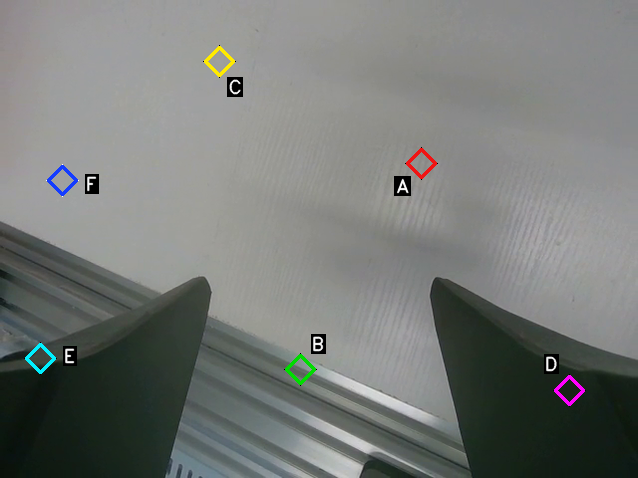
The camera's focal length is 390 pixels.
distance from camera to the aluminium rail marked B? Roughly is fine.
12 inches.
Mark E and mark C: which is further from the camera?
Mark C.
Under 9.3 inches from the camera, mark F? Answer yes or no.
No.
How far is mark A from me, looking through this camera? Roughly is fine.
10 inches.
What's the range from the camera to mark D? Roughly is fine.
3 inches.
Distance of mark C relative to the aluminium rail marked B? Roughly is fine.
10 inches.
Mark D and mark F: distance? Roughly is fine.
17 inches.
